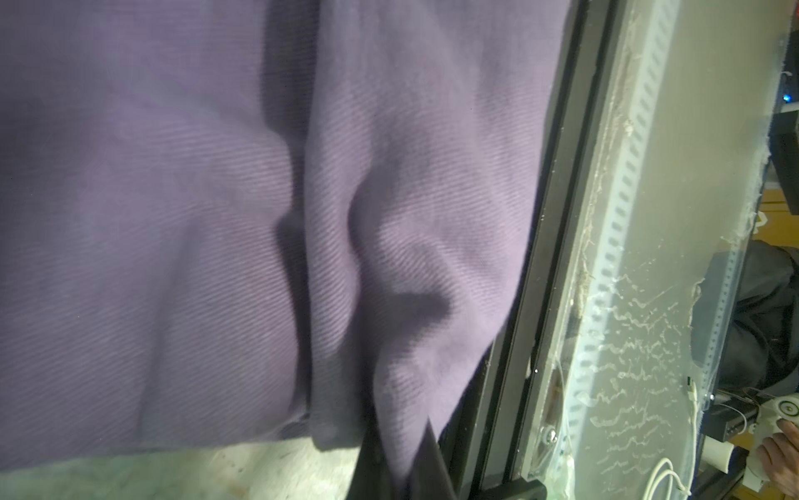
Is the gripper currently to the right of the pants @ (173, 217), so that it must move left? Yes
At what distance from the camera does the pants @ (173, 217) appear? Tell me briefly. It's 2.8 inches away.
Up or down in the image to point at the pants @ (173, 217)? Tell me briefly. Shift up, then it points at the pants @ (173, 217).
